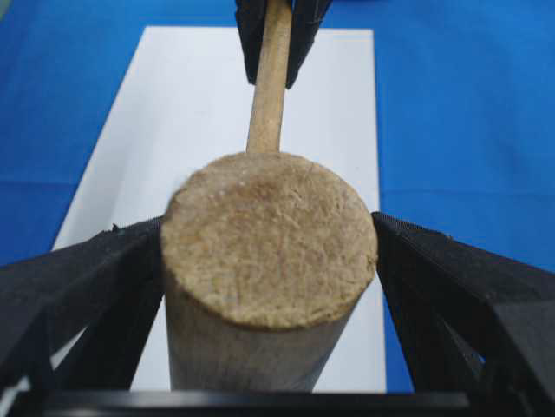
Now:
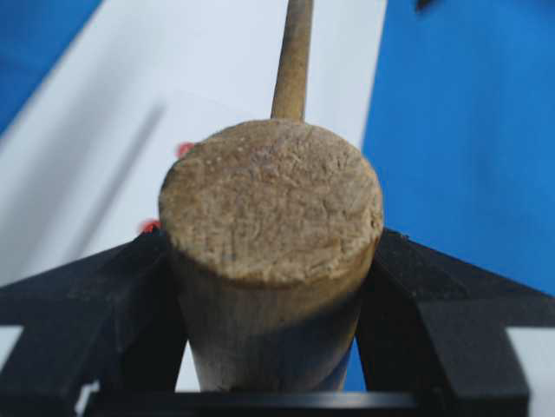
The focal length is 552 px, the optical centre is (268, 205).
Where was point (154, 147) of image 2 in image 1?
hidden
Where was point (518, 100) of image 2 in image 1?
[538, 67]
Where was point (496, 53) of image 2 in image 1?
[501, 29]
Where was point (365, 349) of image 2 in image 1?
on the gripper
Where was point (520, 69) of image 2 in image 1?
[531, 37]
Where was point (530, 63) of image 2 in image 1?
[540, 28]
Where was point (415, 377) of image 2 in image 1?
on the gripper
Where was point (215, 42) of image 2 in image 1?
[222, 109]
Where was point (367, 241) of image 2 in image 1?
moved
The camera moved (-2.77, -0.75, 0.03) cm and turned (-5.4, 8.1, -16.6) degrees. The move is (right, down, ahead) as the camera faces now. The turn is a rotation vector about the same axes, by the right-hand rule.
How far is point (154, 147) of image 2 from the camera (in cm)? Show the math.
Match in image 1: hidden, so can't triangulate
Depth by eye ≈ 33.8 cm
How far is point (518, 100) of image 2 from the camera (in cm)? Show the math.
Match in image 1: (538, 67)
Lens distortion: small
Corrected for the turn = (538, 67) rotated by (5.4, -8.1, 16.6) degrees = (486, 91)
Disparity in x = 486 - 518 = -32 px
Pixels from centre = 486 - 268 = 218 px
Depth = (focal length * move right - pixels from centre * move ahead) / disparity = (552 * (-2.77) - 218 * 0.03) / (-32) = (-1529.04 - 6.54) / (-32) = -1535.58 / (-32) = 48.0 cm
